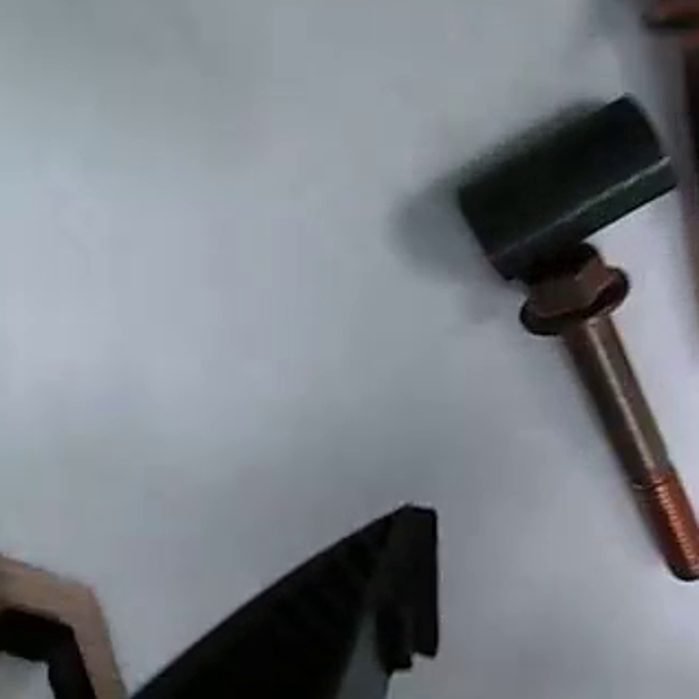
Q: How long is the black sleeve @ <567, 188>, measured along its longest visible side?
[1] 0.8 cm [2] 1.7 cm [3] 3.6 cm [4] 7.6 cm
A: [3]
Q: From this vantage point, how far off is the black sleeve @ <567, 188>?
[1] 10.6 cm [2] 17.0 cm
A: [2]
